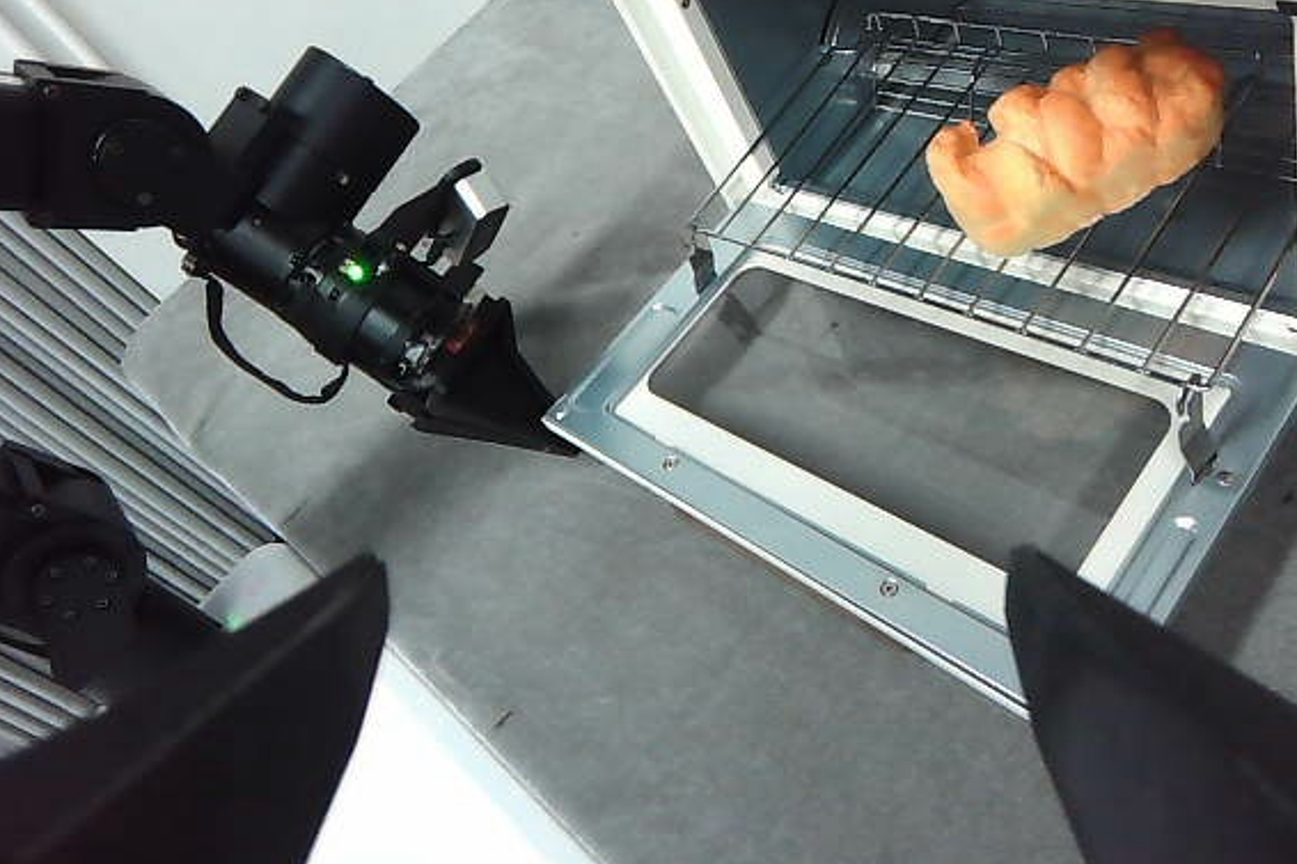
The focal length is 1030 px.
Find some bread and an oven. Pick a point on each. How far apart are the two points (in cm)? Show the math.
Bread: pixel (1119, 122), depth ~ 36.6 cm
Oven: pixel (885, 402), depth ~ 48.8 cm
Offset across the image ~ 12.2 cm
Depth offset = 48.8 - 36.6 = 12.2 cm
Distance = sqrt(offset across the image**2 + depth offset**2) = sqrt(12.2**2 + 12.2**2) = 17.3 cm
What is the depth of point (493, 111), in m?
0.82
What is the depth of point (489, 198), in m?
0.51
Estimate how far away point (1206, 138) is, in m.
0.36
